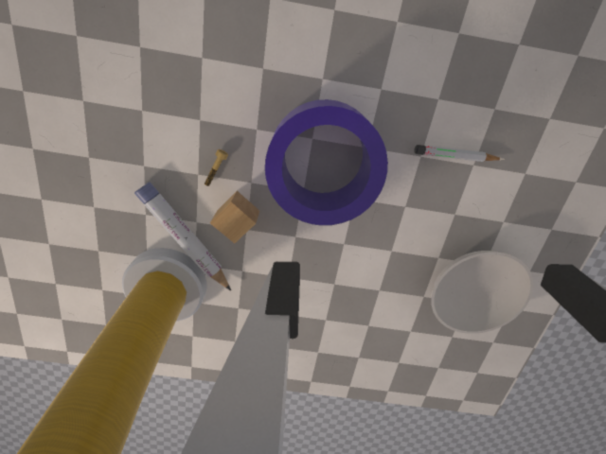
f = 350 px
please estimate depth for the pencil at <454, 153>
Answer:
13.2 inches
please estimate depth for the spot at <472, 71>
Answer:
12.3 inches
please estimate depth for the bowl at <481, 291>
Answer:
16.1 inches
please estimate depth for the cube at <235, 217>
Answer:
13.4 inches
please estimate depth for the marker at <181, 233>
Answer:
14.4 inches
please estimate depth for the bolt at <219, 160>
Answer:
13.4 inches
